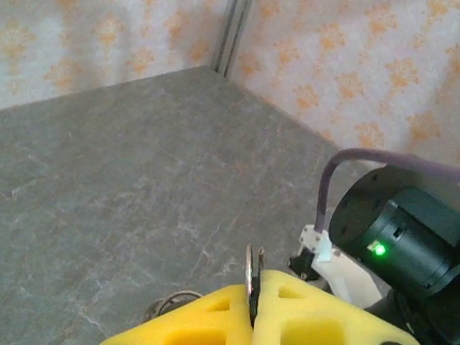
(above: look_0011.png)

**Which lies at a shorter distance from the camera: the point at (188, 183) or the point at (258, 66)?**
point at (188, 183)

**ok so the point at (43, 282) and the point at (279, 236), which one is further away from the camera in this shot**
point at (279, 236)

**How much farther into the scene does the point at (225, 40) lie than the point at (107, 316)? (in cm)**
44.7

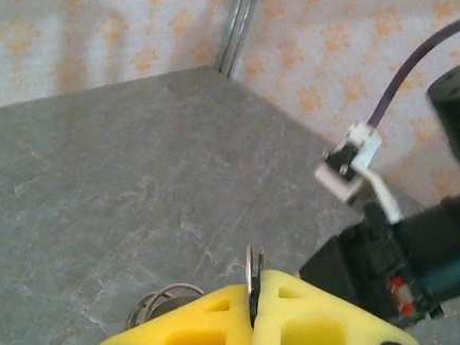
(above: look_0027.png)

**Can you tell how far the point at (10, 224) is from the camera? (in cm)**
42.6

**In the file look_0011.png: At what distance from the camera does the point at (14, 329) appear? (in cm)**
35.6

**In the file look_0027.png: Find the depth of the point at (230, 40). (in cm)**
83.0

